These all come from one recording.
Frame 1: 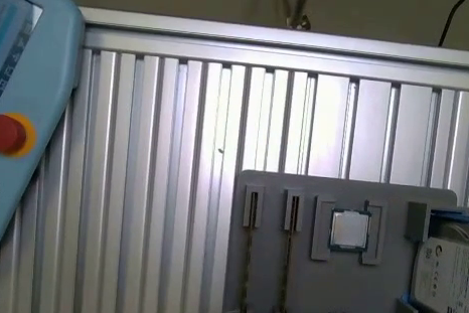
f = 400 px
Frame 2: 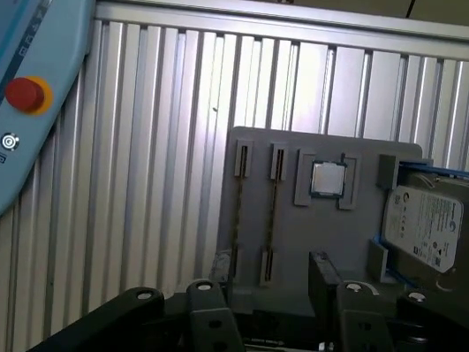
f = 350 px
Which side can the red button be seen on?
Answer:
Left.
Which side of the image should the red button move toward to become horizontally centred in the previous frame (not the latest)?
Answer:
Right.
